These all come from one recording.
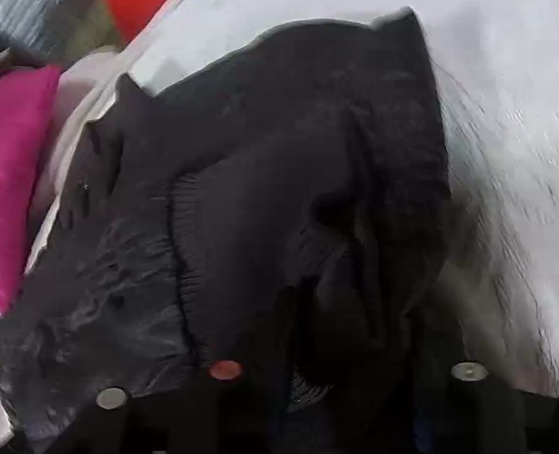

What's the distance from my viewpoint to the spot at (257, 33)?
27.5 cm
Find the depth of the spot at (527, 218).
11.1 cm
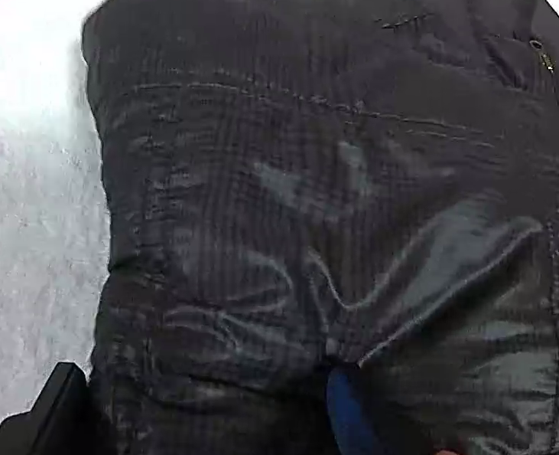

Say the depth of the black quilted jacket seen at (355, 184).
15.1 cm
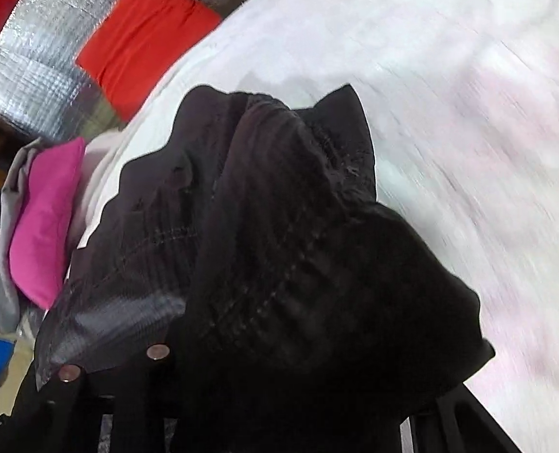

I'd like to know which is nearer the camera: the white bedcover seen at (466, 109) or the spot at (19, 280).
the white bedcover seen at (466, 109)
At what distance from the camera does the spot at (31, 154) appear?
55.9 cm
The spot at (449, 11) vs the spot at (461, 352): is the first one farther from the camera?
yes
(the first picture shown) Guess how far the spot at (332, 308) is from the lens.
9.8 cm
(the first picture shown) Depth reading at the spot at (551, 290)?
9.8 cm
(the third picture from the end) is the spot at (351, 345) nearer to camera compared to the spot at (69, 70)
yes
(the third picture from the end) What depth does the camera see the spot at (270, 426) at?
6.9 cm
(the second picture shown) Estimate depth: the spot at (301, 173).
14.8 cm
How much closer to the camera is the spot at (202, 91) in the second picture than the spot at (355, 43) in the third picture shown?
7.0 cm
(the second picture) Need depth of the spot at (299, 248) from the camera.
13.4 cm
